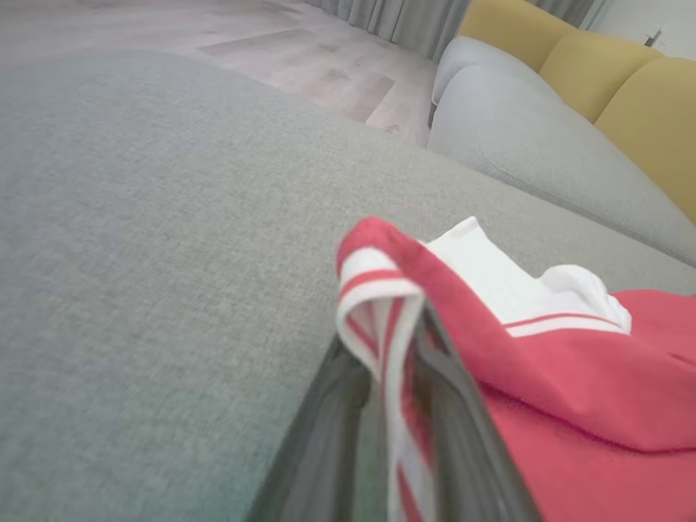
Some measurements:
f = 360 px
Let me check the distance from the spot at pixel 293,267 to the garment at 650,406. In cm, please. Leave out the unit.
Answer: 16.3
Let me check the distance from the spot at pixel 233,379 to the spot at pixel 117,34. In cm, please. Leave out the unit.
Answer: 167.4
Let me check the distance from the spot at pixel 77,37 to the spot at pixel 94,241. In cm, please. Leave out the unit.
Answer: 150.2
